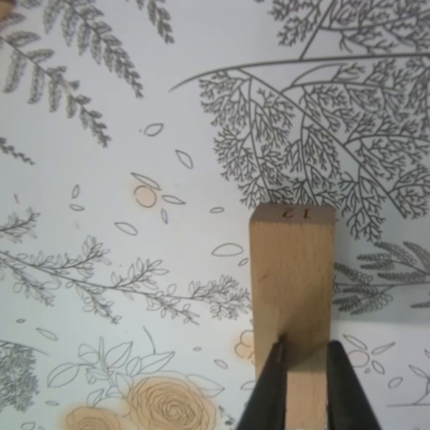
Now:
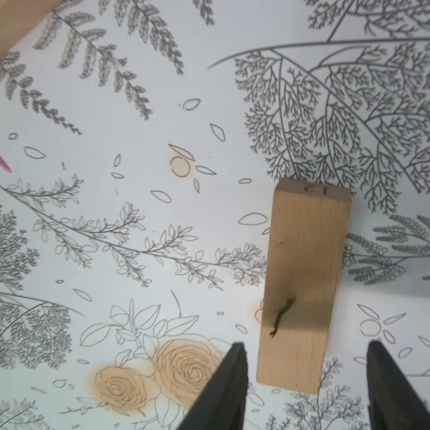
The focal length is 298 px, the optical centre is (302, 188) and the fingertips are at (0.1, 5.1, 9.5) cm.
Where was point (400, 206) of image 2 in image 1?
[384, 233]
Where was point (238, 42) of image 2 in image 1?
[201, 62]
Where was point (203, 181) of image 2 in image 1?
[172, 211]
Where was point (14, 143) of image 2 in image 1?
out of view
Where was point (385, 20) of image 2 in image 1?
[361, 35]
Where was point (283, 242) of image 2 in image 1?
[266, 275]
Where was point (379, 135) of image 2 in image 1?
[360, 159]
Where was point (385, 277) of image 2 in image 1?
[372, 306]
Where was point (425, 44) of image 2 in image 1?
[406, 60]
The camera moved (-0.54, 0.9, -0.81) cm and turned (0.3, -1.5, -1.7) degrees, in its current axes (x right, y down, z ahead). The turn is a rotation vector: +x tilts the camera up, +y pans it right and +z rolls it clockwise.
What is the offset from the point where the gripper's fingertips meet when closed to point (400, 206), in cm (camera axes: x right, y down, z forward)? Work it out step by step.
Match in image 1: (384, 233)
Lens distortion: small
With the camera's turn undone = (384, 233) rotated by (-0.3, 1.5, 1.7) degrees = (391, 237)
Shift in y = 237 - 206 = 31 px
Pixels from centre = 237 - 188 = 49 px
Depth = (focal length * move down - pixels from centre * move ahead) / shift = (298 * 0.9 - 49 * (-0.81)) / 31 = (268.2 - (-39.69)) / 31 = 307.89 / 31 = 9.9 cm
Right of the camera = (x - centre x) * depth / focal length = (400 - 302) * 9.9 / 298 = 3.3 cm
Down from the camera = (y - centre y) * depth / focal length = (206 - 188) * 9.9 / 298 = 0.6 cm
From the fingertips = (right, down, depth) - fingertips = (3.3, 0.6, 9.9) - (0.1, 5.1, 9.5) = (3.2, -4.5, 0.4) cm
Would the fingertips close on that exact spot? no
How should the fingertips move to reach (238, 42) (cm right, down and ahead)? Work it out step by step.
Match in image 1: (201, 62)
Lens distortion: small
With the camera's turn undone = (201, 62) rotated by (-0.3, 1.5, 1.7) degrees = (214, 62)
Shift in x = 214 - 238 = -24 px
Pixels from centre = 214 - 302 = -88 px
Depth = (focal length * move right - pixels from centre * move ahead) / shift = (298 * (-0.54) - (-88) * (-0.81)) / (-24) = (-160.92 - 71.28) / (-24) = -232.2 / (-24) = 9.7 cm
Right of the camera ≈ -2.1 cm
Down from the camera ≈ -4.4 cm
From the fingertips = (right, down, depth) - fingertips = (-2.1, -4.4, 9.7) - (0.1, 5.1, 9.5) = (-2.2, -9.5, 0.2) cm
Would the fingertips close on that exact spot? no
